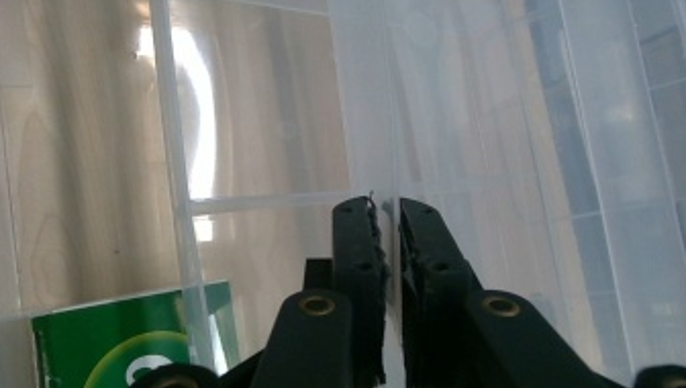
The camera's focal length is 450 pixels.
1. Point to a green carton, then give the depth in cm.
(115, 360), 17.0 cm
